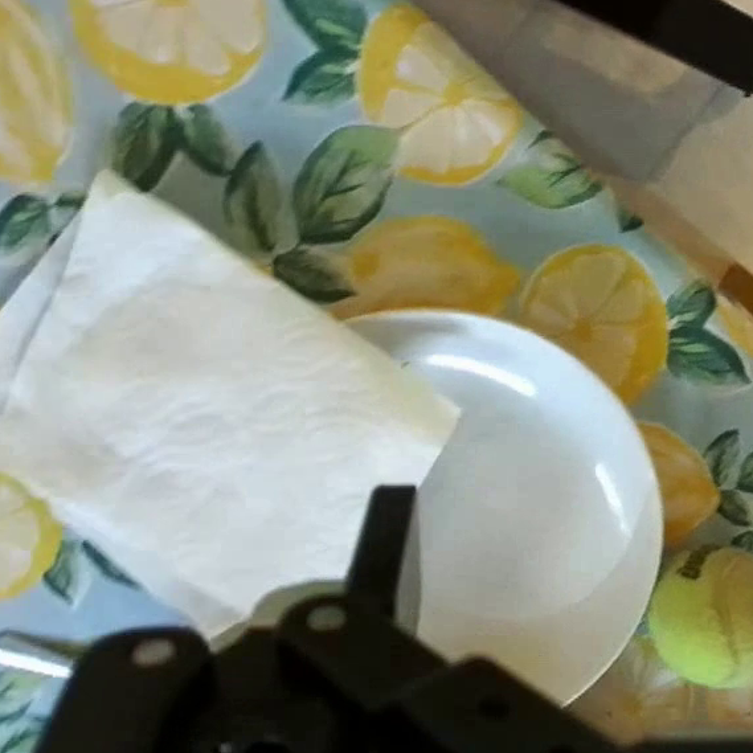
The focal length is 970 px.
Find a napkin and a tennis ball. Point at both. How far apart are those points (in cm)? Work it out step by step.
Napkin: at (204, 406), depth ~ 40.5 cm
Tennis ball: at (719, 617), depth ~ 44.6 cm
Gap across the image ~ 24.4 cm
Depth gap = 44.6 - 40.5 = 4.1 cm
Distance = sqrt(gap across the image**2 + depth gap**2) = sqrt(24.4**2 + 4.1**2) = 24.7 cm
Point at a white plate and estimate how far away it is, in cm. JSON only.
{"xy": [535, 511], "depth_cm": 45.9}
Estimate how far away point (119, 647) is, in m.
0.107
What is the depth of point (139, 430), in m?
0.411
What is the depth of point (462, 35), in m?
1.093
